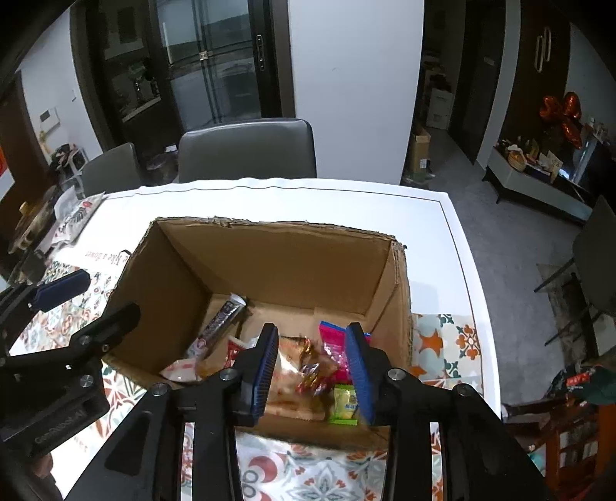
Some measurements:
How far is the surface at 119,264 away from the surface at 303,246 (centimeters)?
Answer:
approx. 42.0 cm
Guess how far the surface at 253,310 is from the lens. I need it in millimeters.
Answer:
approx. 295 mm
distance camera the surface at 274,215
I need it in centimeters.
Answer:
approx. 41.9 cm
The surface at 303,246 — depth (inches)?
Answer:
approx. 7.6 in
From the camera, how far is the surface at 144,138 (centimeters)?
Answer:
approx. 153.0 cm
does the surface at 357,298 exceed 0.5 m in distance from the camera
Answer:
no
